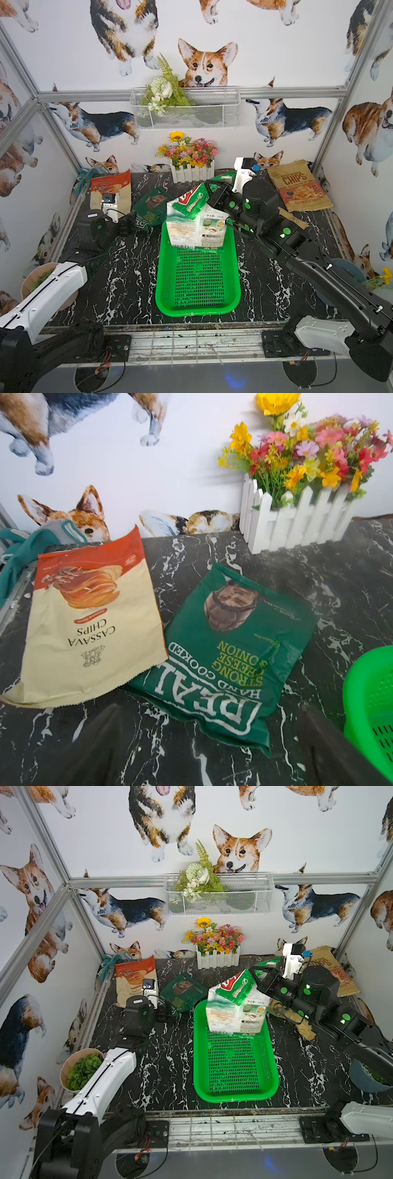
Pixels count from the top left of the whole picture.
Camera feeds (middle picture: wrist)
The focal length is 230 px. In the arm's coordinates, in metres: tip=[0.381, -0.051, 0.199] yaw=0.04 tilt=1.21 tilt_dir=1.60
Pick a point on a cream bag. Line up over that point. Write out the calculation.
Cream bag: pixel (92, 637)
Spot straight below the gripper: (209, 773)
Error right in the picture: about -0.169 m
Error up in the picture: about 0.147 m
Picture right, in the arm's axes = (cos(yaw), sin(yaw)) = (cos(0.04), sin(0.04)) = (0.999, 0.040)
Picture up, in the arm's axes = (-sin(yaw), cos(yaw)) = (-0.040, 0.999)
Move = error right * picture right + error up * picture up = -0.169 * (0.999, 0.040) + 0.147 * (-0.040, 0.999) = (-0.175, 0.140) m
Goal = tip + move = (0.381, -0.051) + (-0.175, 0.140) = (0.206, 0.089) m
Length of the move = sqrt((-0.175)^2 + 0.140^2) = 0.224 m
Lined up before moving (within 0.02 m)? 0.224 >= 0.02, so no
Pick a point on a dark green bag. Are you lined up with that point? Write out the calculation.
Dark green bag: pixel (231, 651)
Spot straight below the gripper: (209, 773)
Error right in the picture: about 0.029 m
Error up in the picture: about 0.116 m
Picture right, in the arm's axes = (cos(yaw), sin(yaw)) = (cos(0.04), sin(0.04)) = (0.999, 0.040)
Picture up, in the arm's axes = (-sin(yaw), cos(yaw)) = (-0.040, 0.999)
Move = error right * picture right + error up * picture up = 0.029 * (0.999, 0.040) + 0.116 * (-0.040, 0.999) = (0.024, 0.117) m
Goal = tip + move = (0.381, -0.051) + (0.024, 0.117) = (0.405, 0.066) m
Length of the move = sqrt(0.024^2 + 0.117^2) = 0.119 m
Lined up (within 0.02 m)? 0.119 >= 0.02, so no
